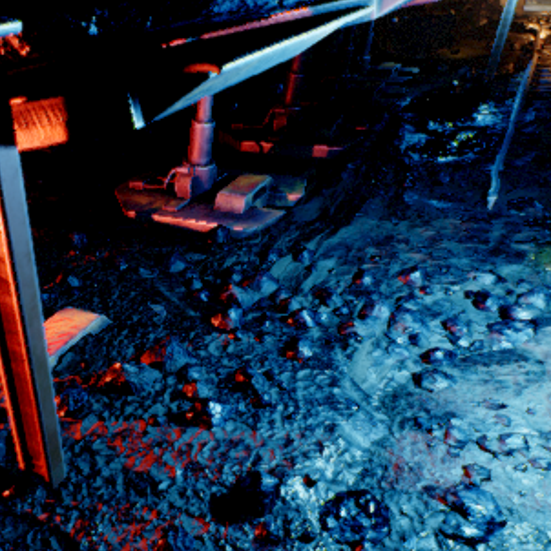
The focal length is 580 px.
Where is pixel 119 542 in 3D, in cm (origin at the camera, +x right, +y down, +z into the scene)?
(-75, 129, 262)

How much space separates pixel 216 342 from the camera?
13.9 feet

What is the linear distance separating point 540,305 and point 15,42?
179 inches

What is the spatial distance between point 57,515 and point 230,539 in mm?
875

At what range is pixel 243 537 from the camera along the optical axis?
108 inches

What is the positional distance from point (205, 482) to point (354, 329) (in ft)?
6.35

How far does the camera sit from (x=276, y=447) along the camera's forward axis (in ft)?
10.8

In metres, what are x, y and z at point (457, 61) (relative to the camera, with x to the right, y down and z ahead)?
(4.40, -5.25, 16.03)

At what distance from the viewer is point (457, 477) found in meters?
3.25

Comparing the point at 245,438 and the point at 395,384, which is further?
the point at 395,384

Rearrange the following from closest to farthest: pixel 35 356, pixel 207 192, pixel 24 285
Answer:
pixel 24 285
pixel 35 356
pixel 207 192

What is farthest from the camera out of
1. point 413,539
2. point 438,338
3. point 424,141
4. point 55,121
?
point 424,141

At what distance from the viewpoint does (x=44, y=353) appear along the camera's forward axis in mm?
2494

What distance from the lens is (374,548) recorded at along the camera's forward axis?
2799mm

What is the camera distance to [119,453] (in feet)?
10.2

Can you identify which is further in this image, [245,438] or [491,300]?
[491,300]

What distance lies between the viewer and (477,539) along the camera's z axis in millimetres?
2865

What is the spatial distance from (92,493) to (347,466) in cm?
142

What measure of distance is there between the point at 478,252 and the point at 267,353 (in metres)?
2.80

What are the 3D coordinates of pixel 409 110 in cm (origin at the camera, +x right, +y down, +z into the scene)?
(237, -295, 1152)

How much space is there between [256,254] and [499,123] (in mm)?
6240

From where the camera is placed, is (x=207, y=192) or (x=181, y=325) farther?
(x=207, y=192)

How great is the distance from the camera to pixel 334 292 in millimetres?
4959
